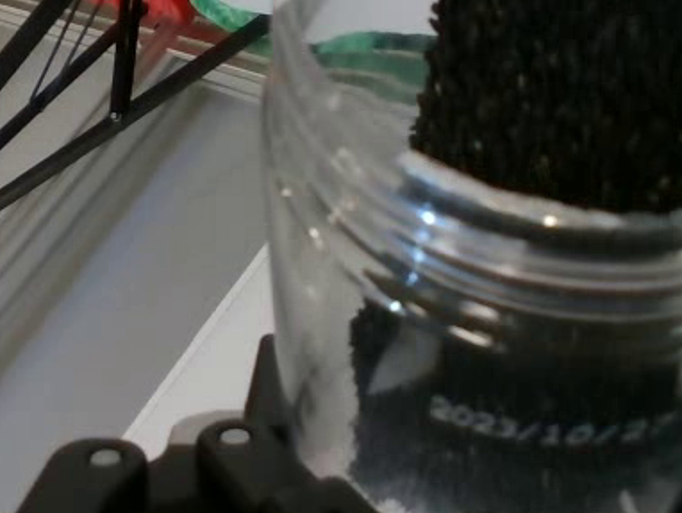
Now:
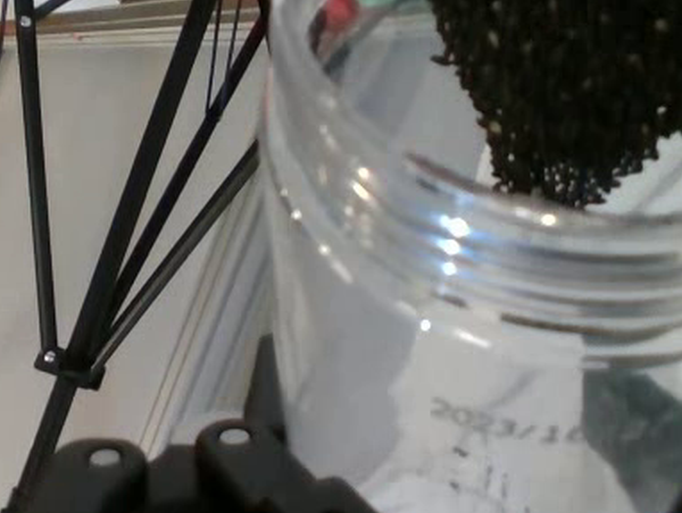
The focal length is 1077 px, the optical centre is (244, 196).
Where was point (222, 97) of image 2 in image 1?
[51, 90]
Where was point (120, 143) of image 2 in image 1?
out of view
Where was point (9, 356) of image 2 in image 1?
out of view
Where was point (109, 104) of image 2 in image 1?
out of view
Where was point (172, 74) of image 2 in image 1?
[10, 48]
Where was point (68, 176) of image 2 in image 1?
out of view
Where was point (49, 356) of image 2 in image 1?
out of view
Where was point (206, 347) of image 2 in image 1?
out of view
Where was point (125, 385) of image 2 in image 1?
out of view
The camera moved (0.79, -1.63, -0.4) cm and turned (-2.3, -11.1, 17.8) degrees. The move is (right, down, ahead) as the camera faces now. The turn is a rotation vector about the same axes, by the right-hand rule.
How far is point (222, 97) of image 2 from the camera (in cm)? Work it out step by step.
In image 1: (51, 90)
Lens distortion: small
With the camera's turn undone = (51, 90) rotated by (2.3, 11.1, -17.8) degrees = (229, 80)
Shift in y = 80 - 97 = -17 px
Pixels from centre = 80 - 196 = -116 px
Depth = (focal length * move down - pixels from centre * move ahead) / shift = (1077 * (-1.63) - (-116) * (-0.4)) / (-17) = (-1755.51 - 46.4) / (-17) = -1801.91 / (-17) = 106.0 cm
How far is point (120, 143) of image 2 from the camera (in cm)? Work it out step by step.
In image 1: out of view, so can't triangulate
Depth by eye: about 165.7 cm
